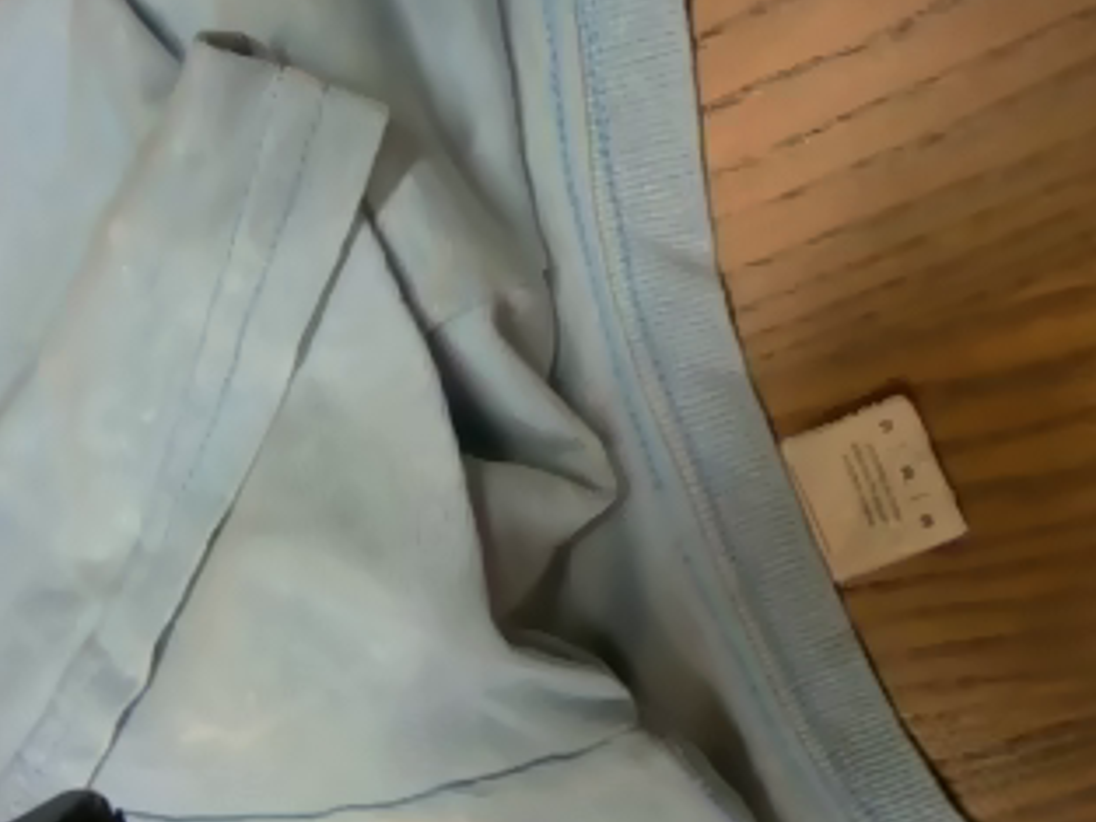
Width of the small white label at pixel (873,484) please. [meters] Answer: 0.024 meters.
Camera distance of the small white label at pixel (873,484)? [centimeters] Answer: 19.5 centimeters.
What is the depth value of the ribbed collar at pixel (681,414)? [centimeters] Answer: 19.9 centimeters.
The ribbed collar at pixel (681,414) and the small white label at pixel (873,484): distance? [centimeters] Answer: 3.5 centimeters.
